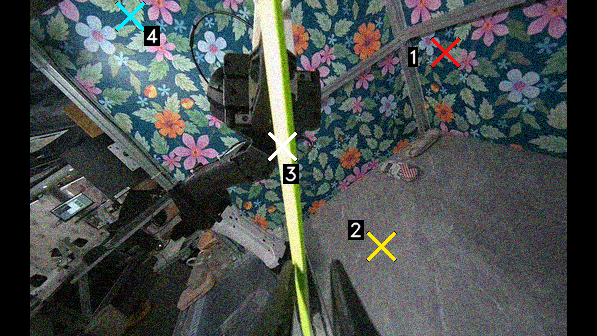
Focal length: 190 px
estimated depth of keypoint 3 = 7.0 centimetres.
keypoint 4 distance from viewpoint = 54.1 centimetres.
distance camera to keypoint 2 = 56.1 centimetres.
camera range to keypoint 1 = 64.6 centimetres.
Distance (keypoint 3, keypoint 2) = 59.1 centimetres.
